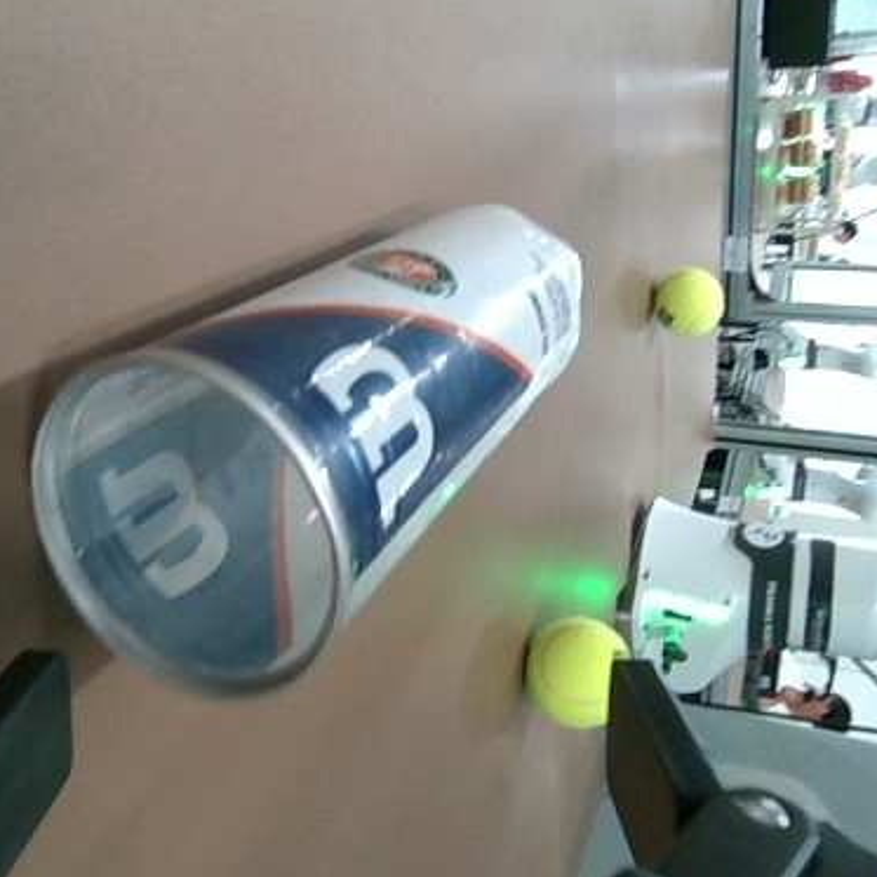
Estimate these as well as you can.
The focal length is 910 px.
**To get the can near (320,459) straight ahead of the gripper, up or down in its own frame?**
up

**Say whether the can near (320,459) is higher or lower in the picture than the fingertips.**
higher

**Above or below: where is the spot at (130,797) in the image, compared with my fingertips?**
below

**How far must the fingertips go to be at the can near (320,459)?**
0.045 m

